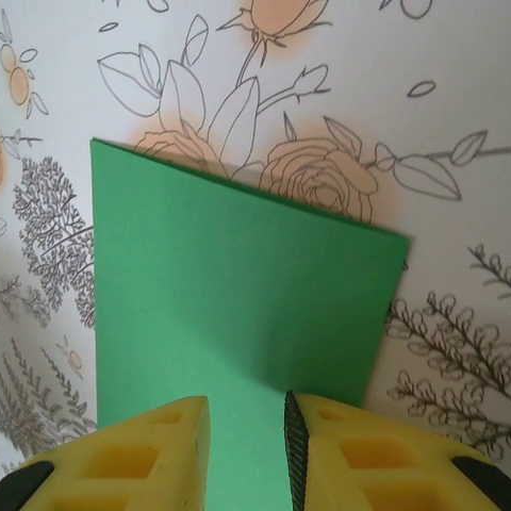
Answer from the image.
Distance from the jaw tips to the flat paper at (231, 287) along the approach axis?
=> 0.020 m
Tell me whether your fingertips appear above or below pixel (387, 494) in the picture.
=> above
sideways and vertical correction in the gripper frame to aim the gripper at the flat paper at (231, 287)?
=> left by 0.004 m, up by 0.021 m
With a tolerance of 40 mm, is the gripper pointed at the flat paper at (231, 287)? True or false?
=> true
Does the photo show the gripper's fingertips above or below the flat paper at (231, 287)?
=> below
